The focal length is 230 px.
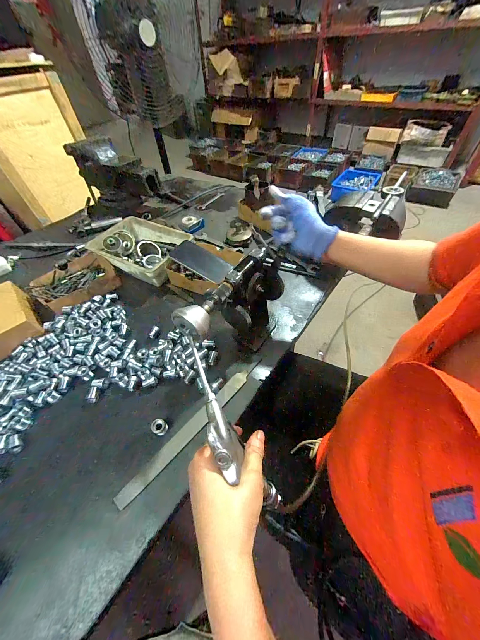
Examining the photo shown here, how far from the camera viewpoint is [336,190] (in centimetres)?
221.5

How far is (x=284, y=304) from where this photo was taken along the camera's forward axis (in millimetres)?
548

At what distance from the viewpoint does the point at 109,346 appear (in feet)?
1.568

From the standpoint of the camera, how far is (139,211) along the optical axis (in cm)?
96.5

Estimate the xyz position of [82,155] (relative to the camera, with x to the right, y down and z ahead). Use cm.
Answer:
(-54.8, -57.3, 81.9)

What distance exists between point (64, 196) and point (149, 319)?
6.249 feet

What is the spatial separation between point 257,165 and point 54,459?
2.839 meters

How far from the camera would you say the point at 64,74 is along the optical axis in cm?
155.8

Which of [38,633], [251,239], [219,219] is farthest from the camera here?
[219,219]

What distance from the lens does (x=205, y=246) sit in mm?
625

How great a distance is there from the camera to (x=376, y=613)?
307 mm

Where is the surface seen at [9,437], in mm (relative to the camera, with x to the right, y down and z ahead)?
(-371, 188, 378)

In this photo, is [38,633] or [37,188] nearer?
[38,633]

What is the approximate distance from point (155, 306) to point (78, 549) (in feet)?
1.346

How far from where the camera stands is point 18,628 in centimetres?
25.9

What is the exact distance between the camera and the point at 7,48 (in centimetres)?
135.7

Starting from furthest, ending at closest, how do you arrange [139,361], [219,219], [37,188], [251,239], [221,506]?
[37,188] > [219,219] > [251,239] > [139,361] > [221,506]

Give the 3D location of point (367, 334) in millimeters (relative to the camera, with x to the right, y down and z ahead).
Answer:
(675, 77, 1239)

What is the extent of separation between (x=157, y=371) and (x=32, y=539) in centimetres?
25.6

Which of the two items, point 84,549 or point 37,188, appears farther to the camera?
point 37,188

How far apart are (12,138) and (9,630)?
2214 mm

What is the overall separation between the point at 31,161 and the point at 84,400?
1.990 meters

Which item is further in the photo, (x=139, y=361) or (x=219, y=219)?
(x=219, y=219)
